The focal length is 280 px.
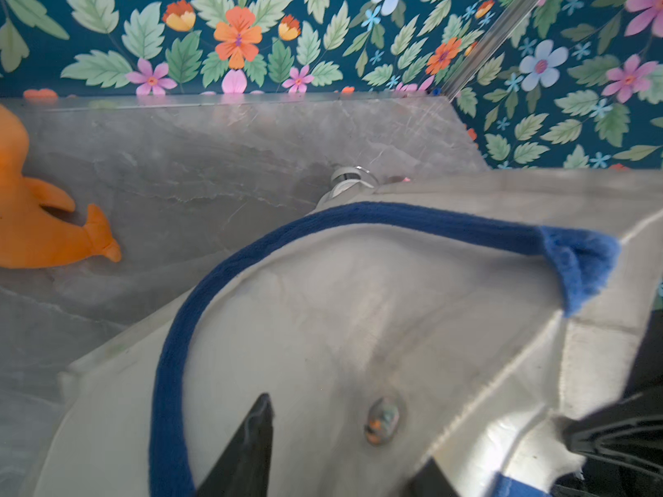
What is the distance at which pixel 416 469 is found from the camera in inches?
2.53

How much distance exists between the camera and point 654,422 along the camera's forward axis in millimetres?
143

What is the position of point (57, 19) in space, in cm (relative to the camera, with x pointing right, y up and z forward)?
(-30.5, 24.0, 30.9)

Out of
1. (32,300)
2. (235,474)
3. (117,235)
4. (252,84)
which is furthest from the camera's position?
(252,84)

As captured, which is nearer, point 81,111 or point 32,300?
point 32,300

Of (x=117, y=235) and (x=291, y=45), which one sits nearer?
(x=117, y=235)

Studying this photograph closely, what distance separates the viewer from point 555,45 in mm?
603

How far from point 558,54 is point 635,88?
0.519 feet

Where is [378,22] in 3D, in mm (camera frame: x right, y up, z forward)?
(87, 388, 512)

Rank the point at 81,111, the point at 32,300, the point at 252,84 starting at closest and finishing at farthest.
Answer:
the point at 32,300
the point at 81,111
the point at 252,84

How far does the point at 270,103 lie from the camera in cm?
50.4

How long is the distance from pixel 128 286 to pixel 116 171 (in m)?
0.146

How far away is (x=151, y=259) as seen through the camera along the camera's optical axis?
0.332 metres

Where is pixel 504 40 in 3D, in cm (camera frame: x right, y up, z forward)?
(42.0, 47.1, 67.4)

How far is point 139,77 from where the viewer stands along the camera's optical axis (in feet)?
1.309

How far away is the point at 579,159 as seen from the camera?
624 millimetres

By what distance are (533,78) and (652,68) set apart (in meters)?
0.194

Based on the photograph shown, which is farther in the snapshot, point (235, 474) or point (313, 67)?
point (313, 67)

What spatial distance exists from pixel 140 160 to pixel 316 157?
266 mm

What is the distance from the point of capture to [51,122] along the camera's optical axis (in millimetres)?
347

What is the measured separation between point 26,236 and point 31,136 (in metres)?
0.157

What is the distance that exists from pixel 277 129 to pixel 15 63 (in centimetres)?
32.0

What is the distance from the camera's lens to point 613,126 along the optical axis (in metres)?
0.567
